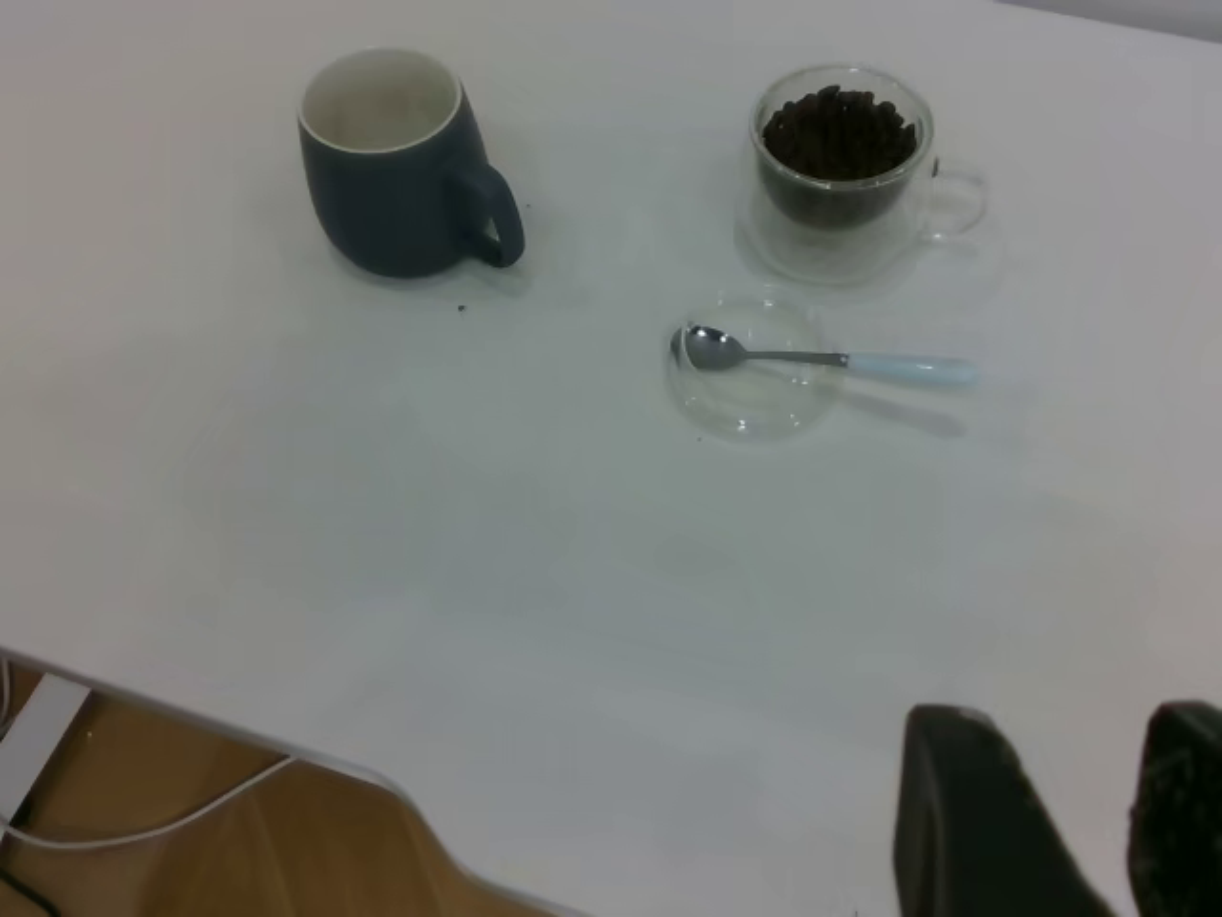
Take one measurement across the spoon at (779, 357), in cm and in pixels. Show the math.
Physical size ≈ 14.8 cm
Edges: (670, 343), (973, 383)
Size in pixels = √((973 - 670)² + (383 - 343)²) = 306 px
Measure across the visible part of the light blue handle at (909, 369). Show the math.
Physical size ≈ 6.1 cm
Edges: (848, 365), (976, 374)
Size in pixels = √((976 - 848)² + (374 - 365)²) = 128 px
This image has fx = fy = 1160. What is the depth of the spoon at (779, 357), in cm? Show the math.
Distance = focal length · physical size / size in pixels = 1160 · 14.8 / 306 = 56.1 cm
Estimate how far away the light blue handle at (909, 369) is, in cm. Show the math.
Distance = focal length · physical size / size in pixels = 1160 · 6.1 / 128 = 55.3 cm
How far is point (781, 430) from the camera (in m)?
0.553
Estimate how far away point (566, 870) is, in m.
0.452
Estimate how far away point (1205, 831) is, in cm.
11.4
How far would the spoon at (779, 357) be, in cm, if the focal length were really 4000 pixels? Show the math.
Distance = focal length · physical size / size in pixels = 4000 · 14.8 / 306 = 193.5 cm
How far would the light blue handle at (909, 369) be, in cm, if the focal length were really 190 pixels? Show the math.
Distance = focal length · physical size / size in pixels = 190 · 6.1 / 128 = 9.1 cm
